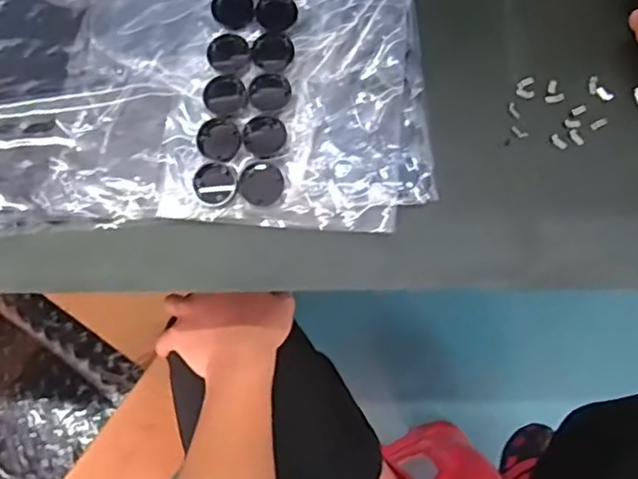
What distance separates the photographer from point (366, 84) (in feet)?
1.419

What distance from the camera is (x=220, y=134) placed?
16.46 inches

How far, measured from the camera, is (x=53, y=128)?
0.434 meters

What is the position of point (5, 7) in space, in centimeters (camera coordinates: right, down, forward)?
(-23.5, -17.5, 45.8)

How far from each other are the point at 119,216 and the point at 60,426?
775mm

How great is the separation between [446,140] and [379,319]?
679 mm

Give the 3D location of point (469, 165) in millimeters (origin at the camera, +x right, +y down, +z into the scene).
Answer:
(109, -54, 433)

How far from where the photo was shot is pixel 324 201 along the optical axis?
16.49 inches

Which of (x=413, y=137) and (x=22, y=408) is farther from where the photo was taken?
(x=22, y=408)

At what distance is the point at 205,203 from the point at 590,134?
27.8cm

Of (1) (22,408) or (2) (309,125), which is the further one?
(1) (22,408)

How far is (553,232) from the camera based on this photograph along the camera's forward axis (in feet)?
1.364

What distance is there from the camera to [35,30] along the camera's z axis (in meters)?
0.454

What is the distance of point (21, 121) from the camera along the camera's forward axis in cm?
43.7

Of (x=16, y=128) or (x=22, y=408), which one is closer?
(x=16, y=128)

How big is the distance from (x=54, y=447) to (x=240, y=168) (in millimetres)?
836

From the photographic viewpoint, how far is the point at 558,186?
424 millimetres

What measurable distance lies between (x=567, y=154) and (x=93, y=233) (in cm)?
34.0

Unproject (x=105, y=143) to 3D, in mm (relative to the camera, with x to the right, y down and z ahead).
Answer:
(-151, -68, 428)

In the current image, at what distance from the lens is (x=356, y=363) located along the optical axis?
3.645ft

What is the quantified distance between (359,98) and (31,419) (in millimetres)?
905
